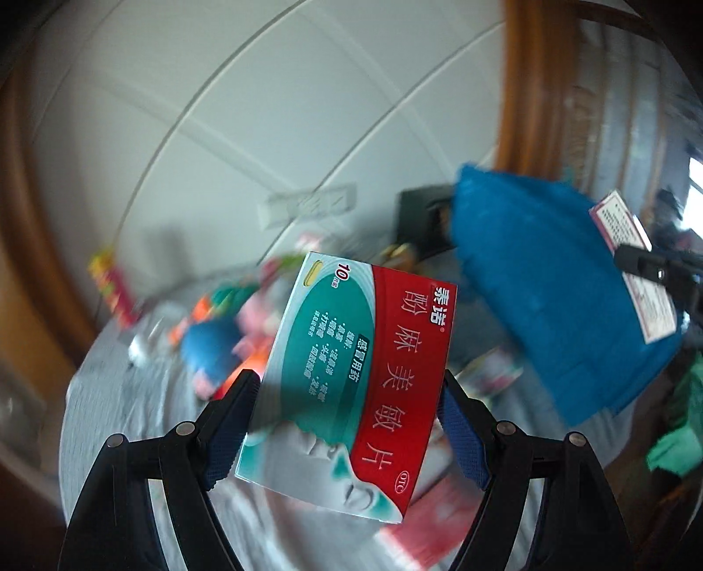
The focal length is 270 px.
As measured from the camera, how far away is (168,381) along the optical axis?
1.396ft

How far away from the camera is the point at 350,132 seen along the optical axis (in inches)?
25.30

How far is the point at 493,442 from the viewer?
0.064 meters

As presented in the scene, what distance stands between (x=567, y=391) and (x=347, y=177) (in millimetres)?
745

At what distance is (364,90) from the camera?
22.66 inches

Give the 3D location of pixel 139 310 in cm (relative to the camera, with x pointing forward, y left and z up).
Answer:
(56.8, 55.5, -2.8)

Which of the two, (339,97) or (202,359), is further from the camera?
(339,97)

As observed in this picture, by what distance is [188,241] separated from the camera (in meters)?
0.622

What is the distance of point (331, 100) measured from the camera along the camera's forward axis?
1.853 ft

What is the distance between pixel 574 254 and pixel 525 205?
0.133 m

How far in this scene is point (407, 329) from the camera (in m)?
0.105

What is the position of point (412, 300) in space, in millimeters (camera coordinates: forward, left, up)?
(109, -27, 0)

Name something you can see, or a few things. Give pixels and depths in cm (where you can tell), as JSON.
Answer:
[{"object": "tabletop", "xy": [132, 422], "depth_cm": 34.4}, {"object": "ointment box", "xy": [652, 309]}]

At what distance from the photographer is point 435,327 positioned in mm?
105

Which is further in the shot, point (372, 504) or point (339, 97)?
point (339, 97)

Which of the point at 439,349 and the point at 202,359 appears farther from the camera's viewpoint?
the point at 202,359

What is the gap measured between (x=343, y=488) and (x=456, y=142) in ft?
3.333

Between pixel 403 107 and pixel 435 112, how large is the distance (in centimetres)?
12.8
